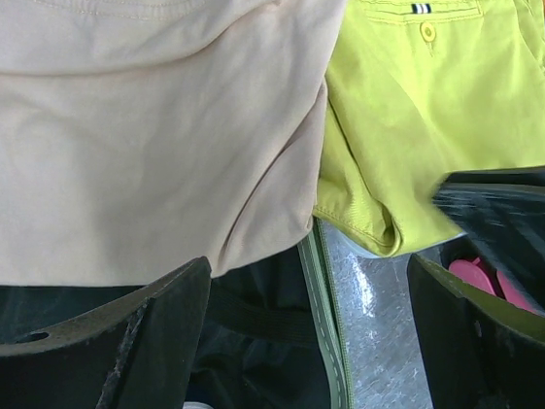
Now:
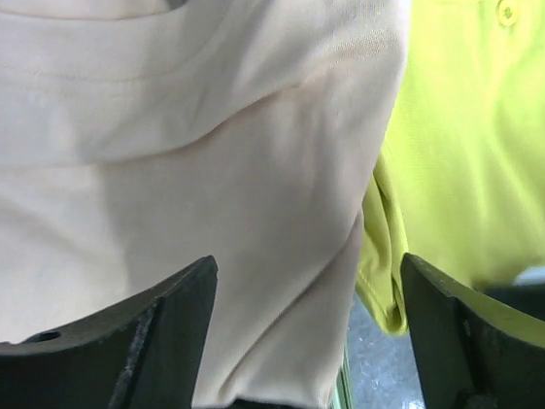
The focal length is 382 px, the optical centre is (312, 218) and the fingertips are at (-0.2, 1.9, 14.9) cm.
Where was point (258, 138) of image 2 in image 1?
[251, 39]
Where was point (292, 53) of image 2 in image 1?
out of view
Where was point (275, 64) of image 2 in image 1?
out of view
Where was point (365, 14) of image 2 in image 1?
out of view
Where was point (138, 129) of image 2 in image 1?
[161, 40]
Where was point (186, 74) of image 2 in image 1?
[198, 0]
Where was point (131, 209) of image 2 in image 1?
[151, 107]
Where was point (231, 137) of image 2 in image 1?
[231, 40]
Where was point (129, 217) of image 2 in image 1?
[149, 114]
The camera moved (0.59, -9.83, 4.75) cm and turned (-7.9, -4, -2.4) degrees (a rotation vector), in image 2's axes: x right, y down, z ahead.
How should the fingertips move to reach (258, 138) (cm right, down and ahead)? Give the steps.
In image 1: (251, 39)
Lens distortion: small
Corrected for the turn = (251, 39) rotated by (7.9, 4, 2.4) degrees = (284, -30)
Disparity in y = -30 - 138 = -168 px
Pixels from centre = -30 - 218 = -248 px
Depth = (focal length * move down - pixels from centre * move ahead) / disparity = (382 * (-9.83) - (-248) * 4.75) / (-168) = (-3755.06 - (-1178)) / (-168) = -2577.06 / (-168) = 15.3 cm
Right of the camera = (x - centre x) * depth / focal length = (258 - 312) * 15.3 / 382 = -2.2 cm
Down from the camera = (y - centre y) * depth / focal length = (138 - 218) * 15.3 / 382 = -3.2 cm
Offset = (right, down, depth) - fingertips = (-2.2, -3.2, 15.3) - (-0.2, 1.9, 14.9) = (-2.0, -5.1, 0.4) cm
Between the fingers? no
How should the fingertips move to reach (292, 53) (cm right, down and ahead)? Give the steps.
In image 1: out of view, so can't triangulate
Estimated depth ≈ 14.1 cm
Right of the camera = (x - centre x) * depth / focal length = (292 - 312) * 14.1 / 382 = -0.7 cm
Down from the camera = (y - centre y) * depth / focal length = (53 - 218) * 14.1 / 382 = -6.1 cm
Offset = (right, down, depth) - fingertips = (-0.7, -6.1, 14.1) - (-0.2, 1.9, 14.9) = (-0.5, -8.0, -0.8) cm
Between the fingers? no
